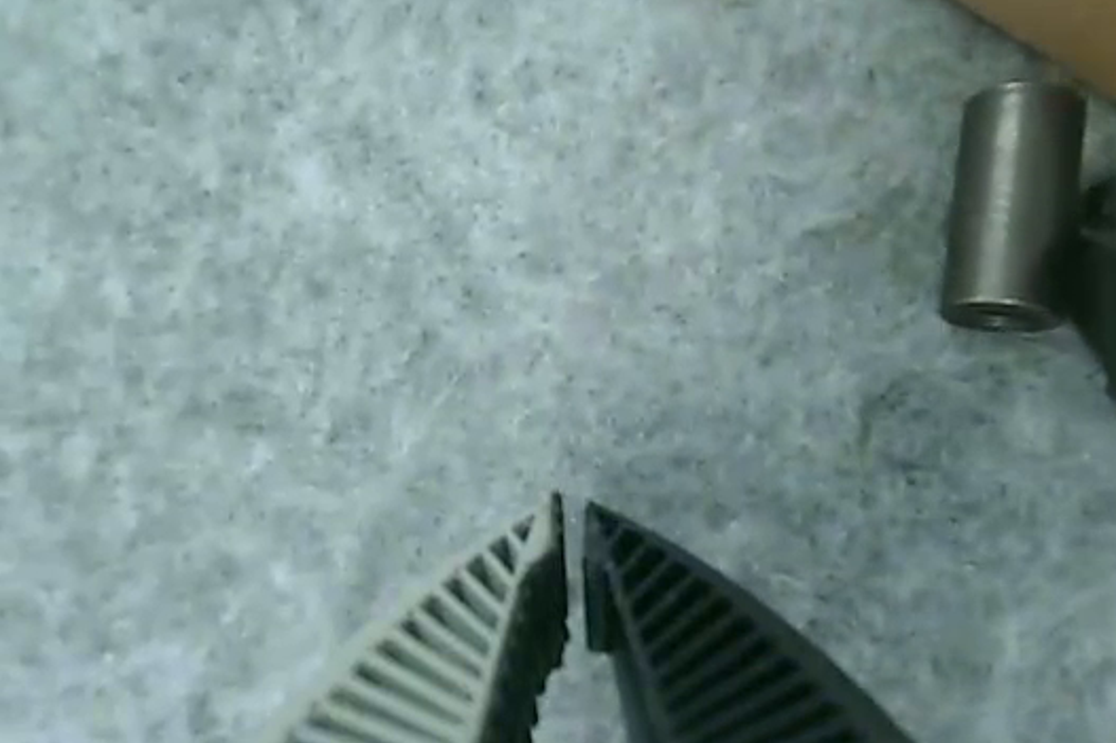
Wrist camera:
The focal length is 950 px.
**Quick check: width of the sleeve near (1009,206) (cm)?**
1.8 centimetres

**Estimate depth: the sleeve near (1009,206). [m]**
0.141 metres

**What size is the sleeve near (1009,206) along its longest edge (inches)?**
1.4 inches

